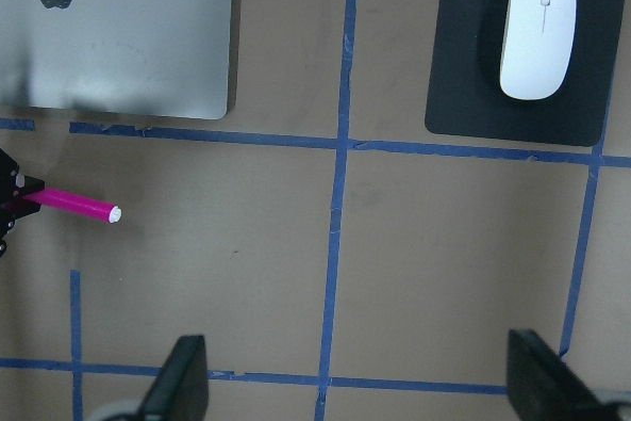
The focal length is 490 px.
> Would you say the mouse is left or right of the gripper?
right
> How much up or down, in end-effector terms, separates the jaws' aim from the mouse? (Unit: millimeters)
up by 140
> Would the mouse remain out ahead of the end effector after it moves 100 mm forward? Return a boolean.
True
